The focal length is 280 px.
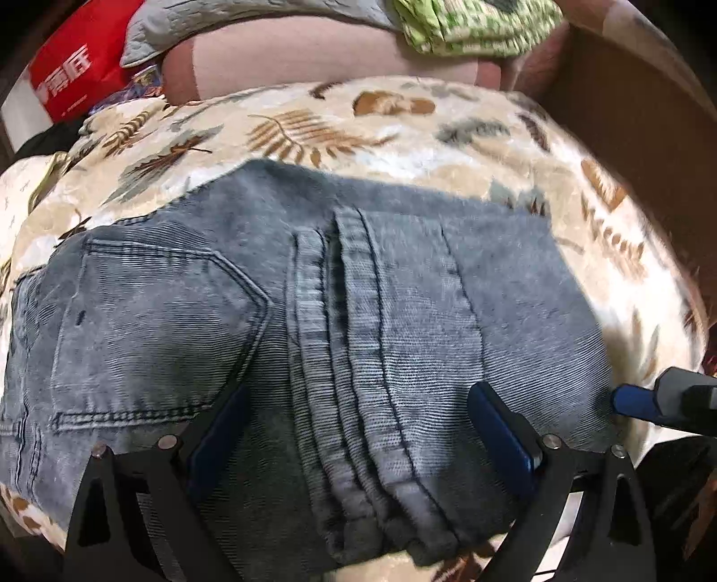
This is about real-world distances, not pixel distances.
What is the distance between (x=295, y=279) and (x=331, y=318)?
0.031 meters

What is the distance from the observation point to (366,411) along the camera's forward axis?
3.91 inches

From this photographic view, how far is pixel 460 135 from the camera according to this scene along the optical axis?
0.274 metres

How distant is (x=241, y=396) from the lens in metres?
0.097

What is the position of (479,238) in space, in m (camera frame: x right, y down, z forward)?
(0.077, -0.043, 0.157)

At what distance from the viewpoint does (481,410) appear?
9.5cm

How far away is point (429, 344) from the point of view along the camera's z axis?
0.387 ft

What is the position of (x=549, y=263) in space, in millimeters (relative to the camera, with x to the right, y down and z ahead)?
(132, -31, 154)

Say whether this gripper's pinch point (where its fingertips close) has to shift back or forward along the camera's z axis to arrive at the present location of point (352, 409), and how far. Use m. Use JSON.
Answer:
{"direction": "back", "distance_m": 0.029}

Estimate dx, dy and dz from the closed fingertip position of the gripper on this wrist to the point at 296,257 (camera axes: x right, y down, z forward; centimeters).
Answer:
(-3.3, -6.2, 1.6)

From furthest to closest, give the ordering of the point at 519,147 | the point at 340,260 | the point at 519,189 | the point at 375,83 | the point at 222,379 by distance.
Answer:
the point at 375,83
the point at 519,147
the point at 519,189
the point at 340,260
the point at 222,379

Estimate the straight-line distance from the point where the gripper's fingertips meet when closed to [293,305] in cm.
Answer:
4.7

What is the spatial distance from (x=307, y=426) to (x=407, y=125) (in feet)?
1.077

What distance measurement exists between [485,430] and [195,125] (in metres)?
0.449

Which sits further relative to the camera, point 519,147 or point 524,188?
point 519,147

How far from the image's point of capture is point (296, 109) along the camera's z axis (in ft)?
0.950

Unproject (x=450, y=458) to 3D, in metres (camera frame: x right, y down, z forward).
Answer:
(0.036, 0.059, 0.092)

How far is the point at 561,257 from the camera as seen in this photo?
157 millimetres

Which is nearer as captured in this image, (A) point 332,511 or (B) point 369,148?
(A) point 332,511

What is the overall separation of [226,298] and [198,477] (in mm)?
92

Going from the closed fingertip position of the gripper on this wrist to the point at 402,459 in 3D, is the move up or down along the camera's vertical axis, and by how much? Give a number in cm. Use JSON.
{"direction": "down", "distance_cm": 2.0}

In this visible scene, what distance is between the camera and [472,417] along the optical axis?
0.099 m

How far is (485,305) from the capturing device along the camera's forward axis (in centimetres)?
13.3

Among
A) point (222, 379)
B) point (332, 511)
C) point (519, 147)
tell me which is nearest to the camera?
point (332, 511)

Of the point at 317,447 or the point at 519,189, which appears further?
the point at 519,189

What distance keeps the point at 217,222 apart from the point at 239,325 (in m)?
0.081

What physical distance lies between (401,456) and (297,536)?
0.056 metres
